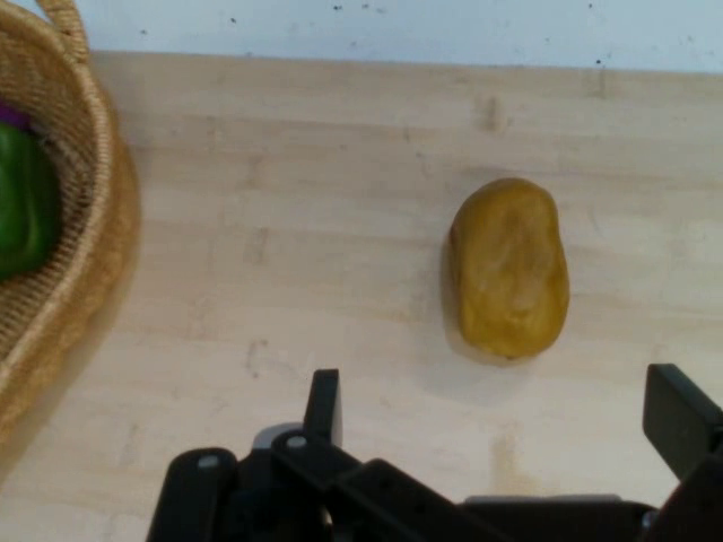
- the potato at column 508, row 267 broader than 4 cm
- Yep.
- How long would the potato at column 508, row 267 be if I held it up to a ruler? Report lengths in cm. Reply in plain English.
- Tip to tip, the potato at column 508, row 267 measures about 9.4 cm.
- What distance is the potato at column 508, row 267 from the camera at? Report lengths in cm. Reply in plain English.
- From the viewpoint of this photo, the potato at column 508, row 267 is 33.8 cm away.
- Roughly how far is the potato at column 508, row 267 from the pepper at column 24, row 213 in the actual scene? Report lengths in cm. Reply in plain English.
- Measured point to point, the potato at column 508, row 267 and the pepper at column 24, row 213 are 26.9 cm apart.
